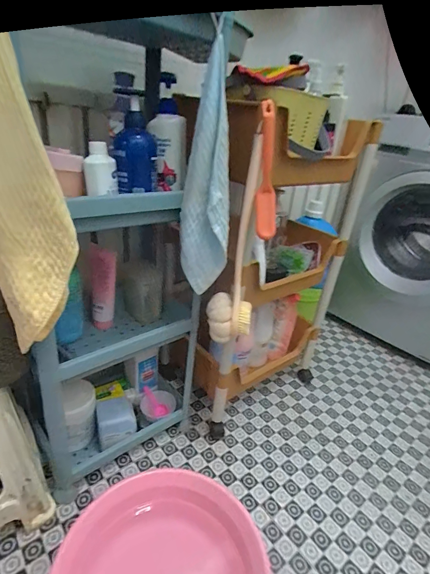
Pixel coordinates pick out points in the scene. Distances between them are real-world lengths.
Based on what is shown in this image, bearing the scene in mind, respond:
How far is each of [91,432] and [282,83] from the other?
36.14 inches

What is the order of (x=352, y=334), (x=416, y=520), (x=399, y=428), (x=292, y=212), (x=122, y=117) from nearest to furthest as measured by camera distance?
1. (x=122, y=117)
2. (x=416, y=520)
3. (x=399, y=428)
4. (x=292, y=212)
5. (x=352, y=334)

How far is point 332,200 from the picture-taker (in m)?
1.407

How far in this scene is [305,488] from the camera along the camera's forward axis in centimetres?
82.6

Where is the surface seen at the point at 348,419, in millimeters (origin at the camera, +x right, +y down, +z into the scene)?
(422, 417, 1048)

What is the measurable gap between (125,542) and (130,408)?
0.270 meters

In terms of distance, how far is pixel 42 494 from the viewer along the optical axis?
706 millimetres

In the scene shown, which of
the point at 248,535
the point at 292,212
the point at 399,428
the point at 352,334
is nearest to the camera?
the point at 248,535

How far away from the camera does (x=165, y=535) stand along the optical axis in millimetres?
666

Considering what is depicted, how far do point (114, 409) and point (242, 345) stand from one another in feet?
1.255

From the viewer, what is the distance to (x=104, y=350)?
64.7 cm

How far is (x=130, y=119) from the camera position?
60.2cm

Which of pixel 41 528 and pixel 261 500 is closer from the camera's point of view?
pixel 41 528

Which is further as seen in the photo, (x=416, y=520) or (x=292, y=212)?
(x=292, y=212)

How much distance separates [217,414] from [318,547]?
356 mm

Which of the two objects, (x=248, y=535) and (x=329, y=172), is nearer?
(x=248, y=535)

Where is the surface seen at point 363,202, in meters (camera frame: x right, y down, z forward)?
(0.573, -0.326, 1.283)

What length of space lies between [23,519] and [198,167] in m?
0.779

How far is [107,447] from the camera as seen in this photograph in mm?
807

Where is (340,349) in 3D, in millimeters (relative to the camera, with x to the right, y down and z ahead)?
(525, 262, 1390)

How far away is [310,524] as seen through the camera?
75.5 cm

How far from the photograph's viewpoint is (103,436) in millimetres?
807

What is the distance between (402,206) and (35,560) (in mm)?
1505
